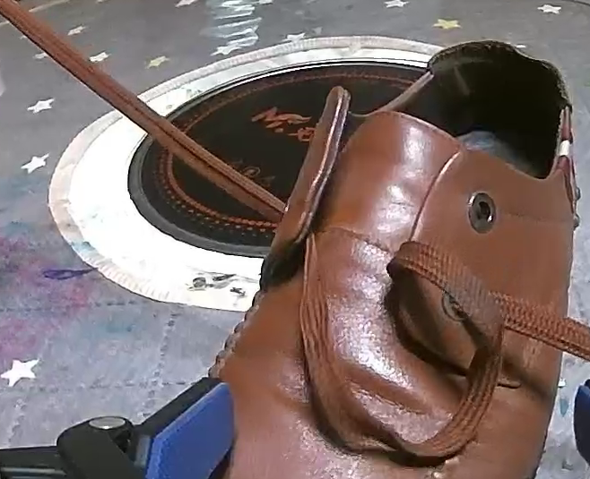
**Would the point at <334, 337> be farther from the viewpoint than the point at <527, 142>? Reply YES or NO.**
NO

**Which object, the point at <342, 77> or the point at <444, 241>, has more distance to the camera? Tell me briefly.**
Farther: the point at <342, 77>

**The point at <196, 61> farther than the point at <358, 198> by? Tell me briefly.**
Just about 34.1 cm.

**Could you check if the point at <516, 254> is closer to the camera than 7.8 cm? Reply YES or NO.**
NO

